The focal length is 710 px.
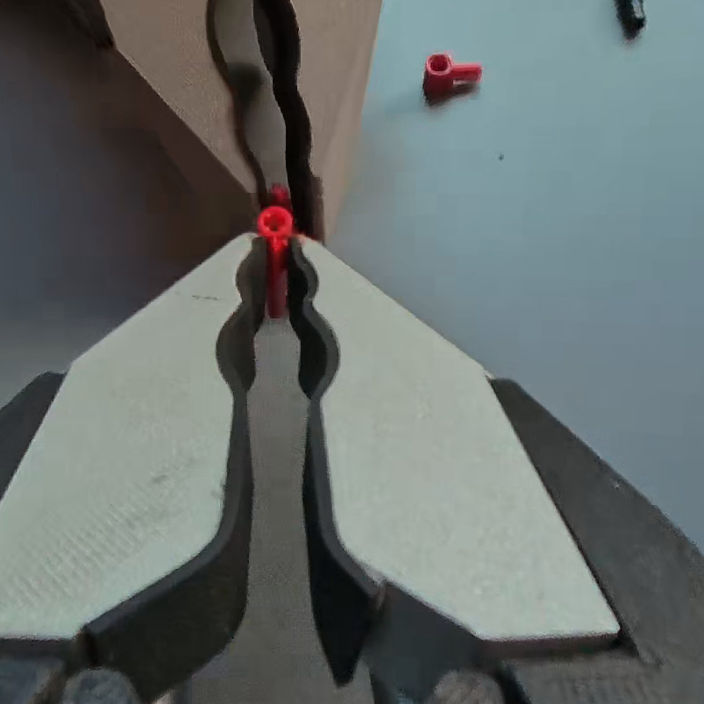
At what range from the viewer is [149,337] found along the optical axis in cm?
10.0

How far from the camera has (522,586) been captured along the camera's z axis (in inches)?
2.85

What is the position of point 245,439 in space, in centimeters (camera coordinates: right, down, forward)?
(-1.4, 1.1, 8.6)

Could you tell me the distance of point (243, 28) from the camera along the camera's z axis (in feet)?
0.691

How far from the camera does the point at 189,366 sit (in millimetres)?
96

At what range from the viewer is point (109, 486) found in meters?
0.078

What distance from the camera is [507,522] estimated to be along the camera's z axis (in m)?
0.079

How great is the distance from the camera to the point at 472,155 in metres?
0.191

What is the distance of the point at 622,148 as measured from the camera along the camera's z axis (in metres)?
0.188

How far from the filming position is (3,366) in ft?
0.591

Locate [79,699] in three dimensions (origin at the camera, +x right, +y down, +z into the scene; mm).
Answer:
(-23, 29, 58)
